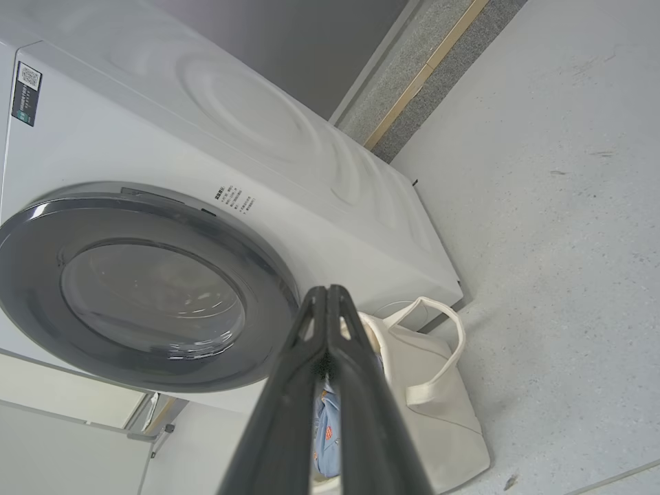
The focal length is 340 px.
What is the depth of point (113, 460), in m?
1.888
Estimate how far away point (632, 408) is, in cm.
37.5
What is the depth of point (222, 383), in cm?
68.5
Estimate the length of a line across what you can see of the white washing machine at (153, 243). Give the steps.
Physical span ≈ 69.0 cm
Edges: (119, 382), (205, 39)
Span in the image = √((205 − 119)² + (382 − 39)²) = 354 px
